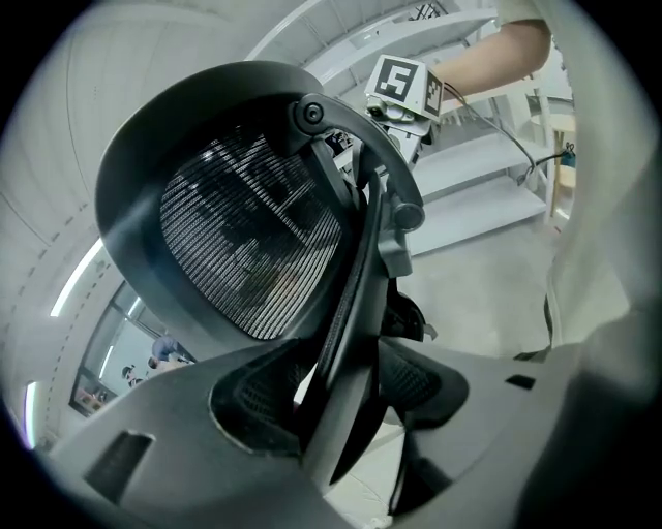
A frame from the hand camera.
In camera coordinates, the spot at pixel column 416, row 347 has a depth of 69 millimetres.
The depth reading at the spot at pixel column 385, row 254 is 119 millimetres.
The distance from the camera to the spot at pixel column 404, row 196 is 143 millimetres.
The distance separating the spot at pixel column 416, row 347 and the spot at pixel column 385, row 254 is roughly 71 millimetres.
